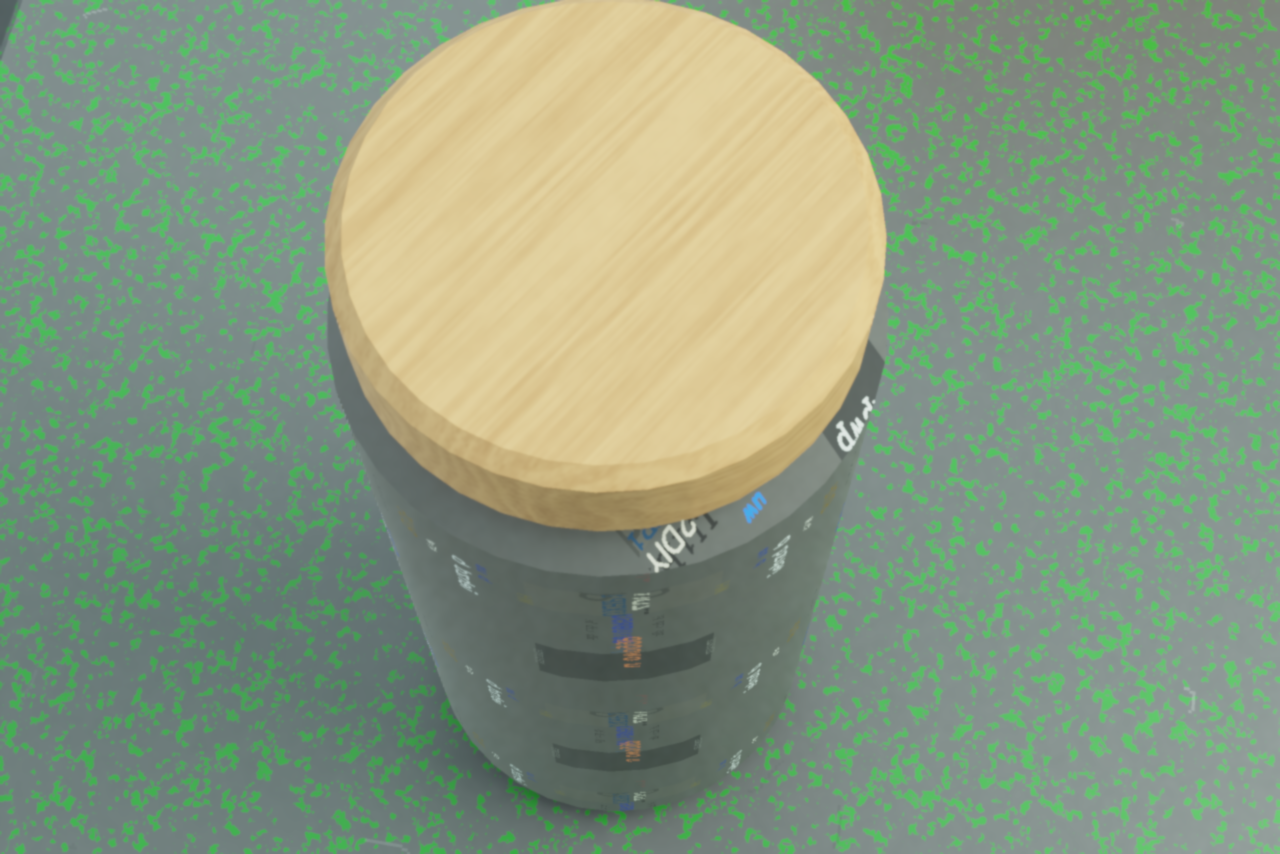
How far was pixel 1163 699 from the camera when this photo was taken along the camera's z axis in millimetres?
320

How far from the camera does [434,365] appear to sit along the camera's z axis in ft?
0.596

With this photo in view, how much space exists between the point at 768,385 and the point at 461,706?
0.406 ft

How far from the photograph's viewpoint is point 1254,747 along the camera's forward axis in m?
0.317

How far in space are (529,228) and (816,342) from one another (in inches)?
1.23

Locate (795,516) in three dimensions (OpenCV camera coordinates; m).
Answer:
(0.017, 0.010, 0.200)

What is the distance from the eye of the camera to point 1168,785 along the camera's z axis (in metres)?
0.314

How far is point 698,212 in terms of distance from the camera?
0.618 ft

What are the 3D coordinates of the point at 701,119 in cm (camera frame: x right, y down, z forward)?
(0.6, -3.2, 19.3)

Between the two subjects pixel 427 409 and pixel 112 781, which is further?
pixel 112 781

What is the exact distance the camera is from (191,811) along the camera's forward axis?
1.025 ft

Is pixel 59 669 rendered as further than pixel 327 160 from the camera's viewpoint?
No

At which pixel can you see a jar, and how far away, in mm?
(609, 379), 181 mm

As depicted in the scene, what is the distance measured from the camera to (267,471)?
336 mm

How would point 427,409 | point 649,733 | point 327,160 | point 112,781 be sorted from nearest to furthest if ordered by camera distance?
point 427,409
point 649,733
point 112,781
point 327,160

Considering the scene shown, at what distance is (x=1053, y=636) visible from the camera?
32.5cm

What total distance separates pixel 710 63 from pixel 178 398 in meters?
0.176

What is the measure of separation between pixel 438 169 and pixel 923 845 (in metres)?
0.168
